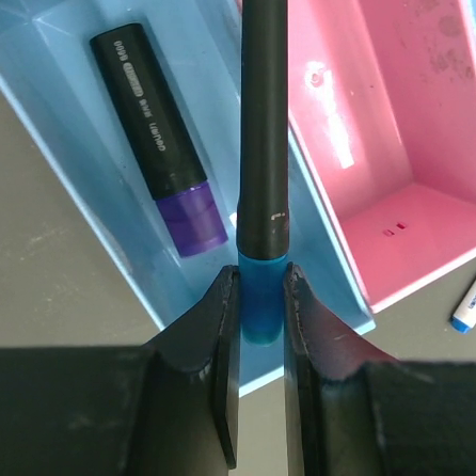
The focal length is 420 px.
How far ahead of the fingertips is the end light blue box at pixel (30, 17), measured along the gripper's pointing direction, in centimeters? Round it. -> 9 centimeters or so.
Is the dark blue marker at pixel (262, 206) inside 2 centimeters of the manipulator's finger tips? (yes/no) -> no
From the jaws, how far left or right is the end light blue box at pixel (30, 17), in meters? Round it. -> Roughly 0.10 meters to the left for the end light blue box at pixel (30, 17).
